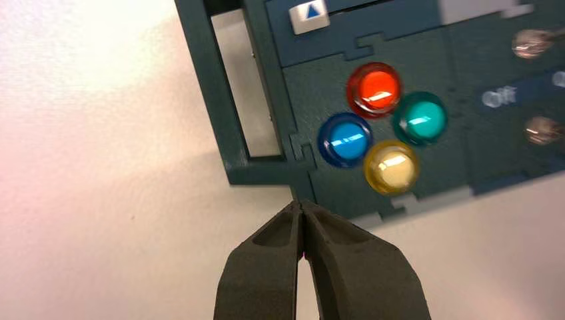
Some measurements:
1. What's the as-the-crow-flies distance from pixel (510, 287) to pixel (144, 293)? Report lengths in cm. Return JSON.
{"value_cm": 36.2}
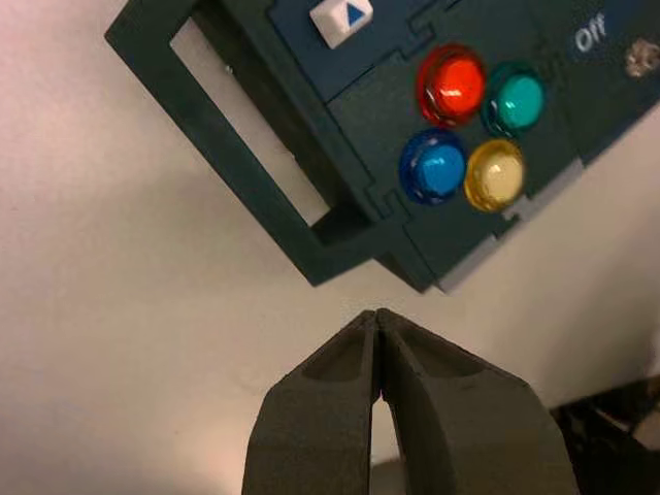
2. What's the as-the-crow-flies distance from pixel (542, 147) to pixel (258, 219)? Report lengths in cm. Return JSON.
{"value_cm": 14.2}
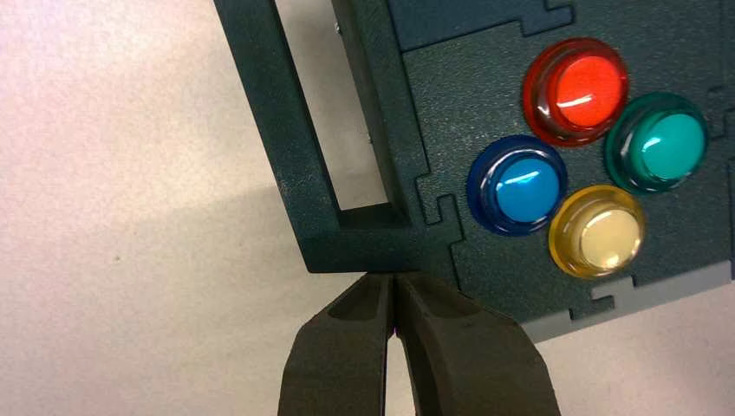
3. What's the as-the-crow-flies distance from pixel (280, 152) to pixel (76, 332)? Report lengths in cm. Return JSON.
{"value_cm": 18.9}
